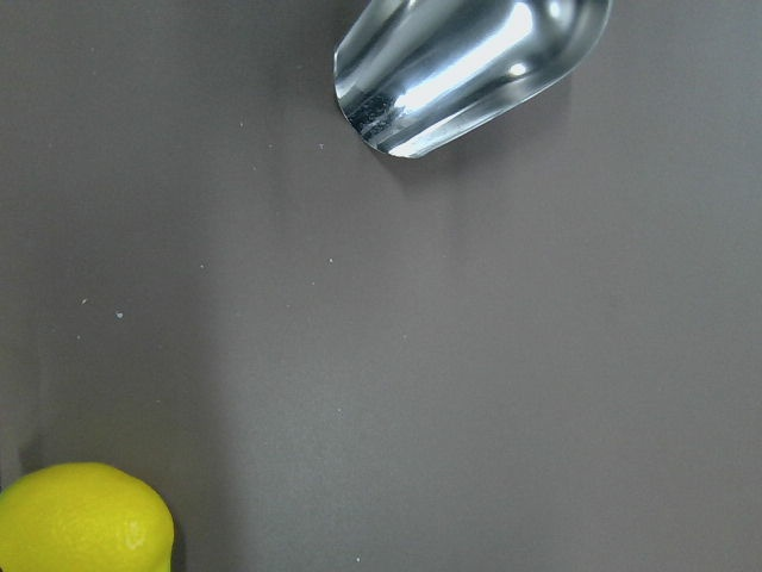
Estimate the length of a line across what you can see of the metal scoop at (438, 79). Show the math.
True span ≈ 11.7 cm
Edges: (333, 79), (561, 79)
Span in pixels = 561 − 333 = 228 px
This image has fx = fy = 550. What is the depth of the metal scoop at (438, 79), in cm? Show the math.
Distance = focal length × true span ÷ span in pixels = 550 × 11.7 ÷ 228 = 28.2 cm
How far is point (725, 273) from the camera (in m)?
0.341
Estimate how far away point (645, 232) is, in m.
0.332
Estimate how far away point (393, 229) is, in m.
0.314
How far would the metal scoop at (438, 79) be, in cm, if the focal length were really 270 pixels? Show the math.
Distance = focal length × true span ÷ span in pixels = 270 × 11.7 ÷ 228 = 13.9 cm
